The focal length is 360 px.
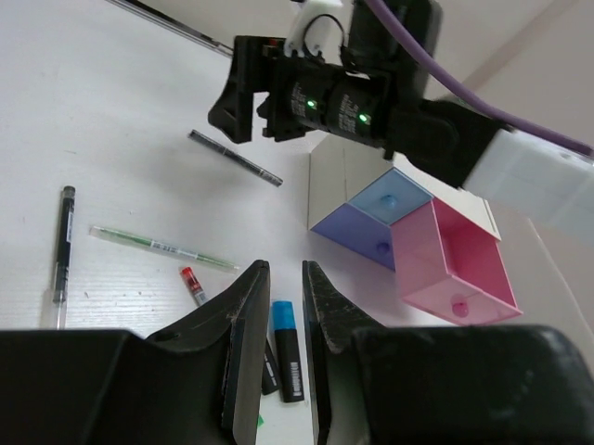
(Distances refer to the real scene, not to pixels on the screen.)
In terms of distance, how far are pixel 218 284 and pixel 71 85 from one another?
267 mm

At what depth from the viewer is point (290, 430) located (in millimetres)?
356

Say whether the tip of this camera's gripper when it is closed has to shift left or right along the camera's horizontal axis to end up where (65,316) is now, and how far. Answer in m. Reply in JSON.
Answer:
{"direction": "left", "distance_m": 0.177}

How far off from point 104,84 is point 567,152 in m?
0.459

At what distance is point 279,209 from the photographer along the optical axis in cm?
49.9

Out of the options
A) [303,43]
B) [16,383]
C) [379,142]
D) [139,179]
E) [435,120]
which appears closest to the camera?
[16,383]

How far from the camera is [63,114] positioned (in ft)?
1.197

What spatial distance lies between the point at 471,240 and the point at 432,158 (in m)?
0.300

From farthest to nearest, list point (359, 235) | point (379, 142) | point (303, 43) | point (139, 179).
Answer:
point (359, 235), point (139, 179), point (303, 43), point (379, 142)

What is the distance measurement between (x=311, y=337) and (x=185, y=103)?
18.81 inches

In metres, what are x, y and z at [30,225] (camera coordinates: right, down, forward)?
(-0.222, -0.002, 0.295)

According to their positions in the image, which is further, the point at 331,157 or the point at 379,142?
the point at 331,157

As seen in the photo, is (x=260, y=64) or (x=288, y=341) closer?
(x=260, y=64)

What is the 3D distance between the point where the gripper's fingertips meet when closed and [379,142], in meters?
0.198

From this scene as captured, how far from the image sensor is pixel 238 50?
1.065ft

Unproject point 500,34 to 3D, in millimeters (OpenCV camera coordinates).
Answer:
(427, -410, 763)

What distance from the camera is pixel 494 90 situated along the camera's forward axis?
82.5 centimetres

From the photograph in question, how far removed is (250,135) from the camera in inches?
14.68

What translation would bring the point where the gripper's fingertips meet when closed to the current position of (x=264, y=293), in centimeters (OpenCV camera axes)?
(-0.6, 0.7, -2.3)

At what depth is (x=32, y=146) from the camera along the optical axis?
32.9 cm

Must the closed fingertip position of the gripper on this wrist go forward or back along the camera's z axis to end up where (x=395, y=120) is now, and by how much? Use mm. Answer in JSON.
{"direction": "forward", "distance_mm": 137}

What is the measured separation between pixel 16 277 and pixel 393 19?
33.9 centimetres

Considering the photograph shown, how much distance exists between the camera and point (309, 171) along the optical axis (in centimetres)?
59.0

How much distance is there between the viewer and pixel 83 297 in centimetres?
29.5

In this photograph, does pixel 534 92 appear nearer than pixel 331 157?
No

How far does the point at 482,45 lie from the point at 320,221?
59.8 centimetres

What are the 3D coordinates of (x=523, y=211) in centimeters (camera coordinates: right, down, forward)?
(17.1, -1.2, 27.4)
